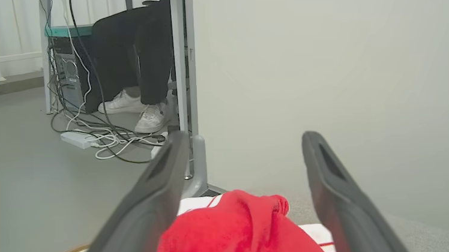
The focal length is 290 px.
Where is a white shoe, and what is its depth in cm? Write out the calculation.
Location: (155, 117)
Edges: (138, 120), (168, 116)
Apparent size = √((168 - 138)² + (120 - 116)²) = 30 px
True size ≈ 15.3 cm
Depth = focal length × true size / apparent size = 290 × 15.3 / 30 = 147.9 cm
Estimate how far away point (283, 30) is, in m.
0.671
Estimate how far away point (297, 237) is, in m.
0.231
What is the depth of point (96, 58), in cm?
159.9
